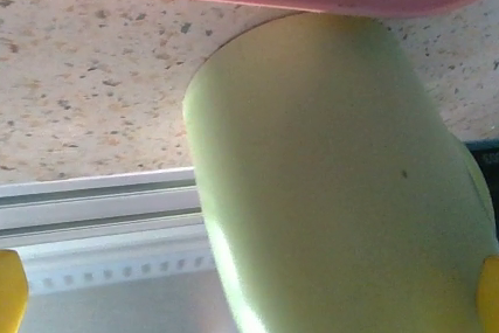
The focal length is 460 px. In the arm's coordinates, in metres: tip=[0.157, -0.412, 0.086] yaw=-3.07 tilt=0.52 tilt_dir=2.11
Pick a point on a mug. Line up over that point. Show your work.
Mug: at (335, 215)
Spot straight below the gripper: (188, 35)
Offset right in the image: about 0.022 m
Offset up in the image: about -0.001 m
Image right, in the arm's axes = (cos(yaw), sin(yaw)) = (cos(-3.07), sin(-3.07)) = (-0.997, -0.072)
Image up, in the arm's axes = (-sin(yaw), cos(yaw)) = (0.072, -0.997)
Move = offset right * image right + offset up * image up = 0.022 * (-0.997, -0.072) + (-0.001) * (0.072, -0.997) = (-0.022, -0.001) m
Goal = tip + move = (0.157, -0.412) + (-0.022, -0.001) = (0.135, -0.413) m
Length of the move = sqrt((-0.022)^2 + (-0.001)^2) = 0.022 m
Lined up before moving (within 0.02 m)? 0.022 >= 0.02, so no
